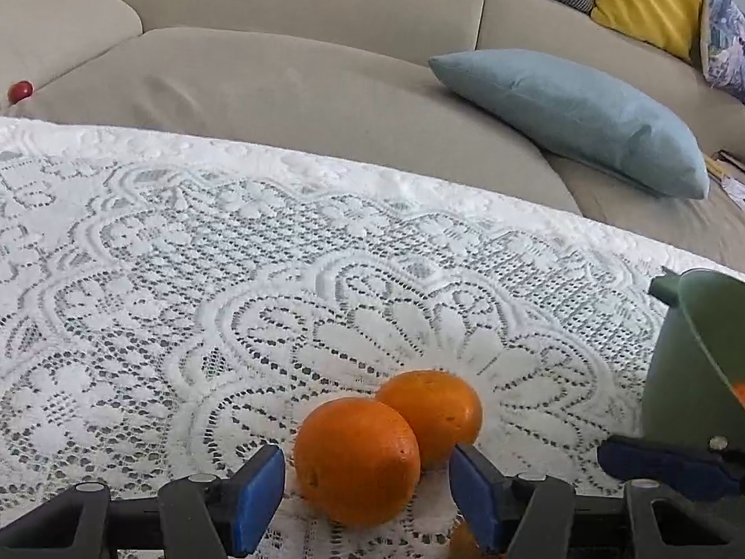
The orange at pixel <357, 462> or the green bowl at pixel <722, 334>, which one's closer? The orange.
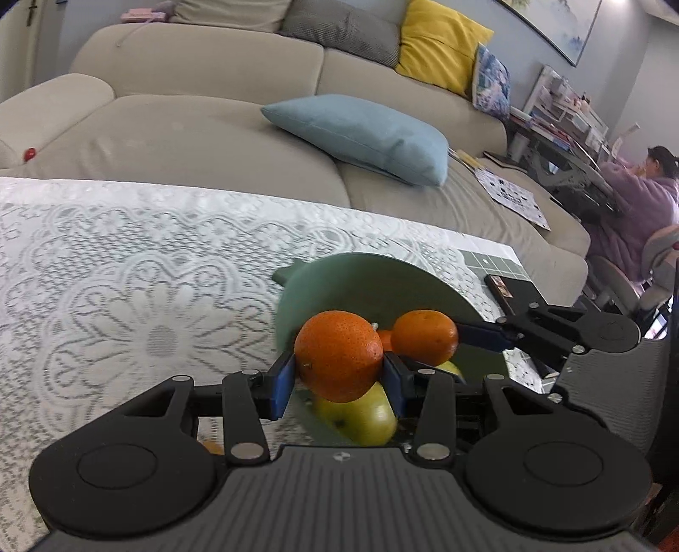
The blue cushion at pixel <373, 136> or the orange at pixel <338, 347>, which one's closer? The orange.
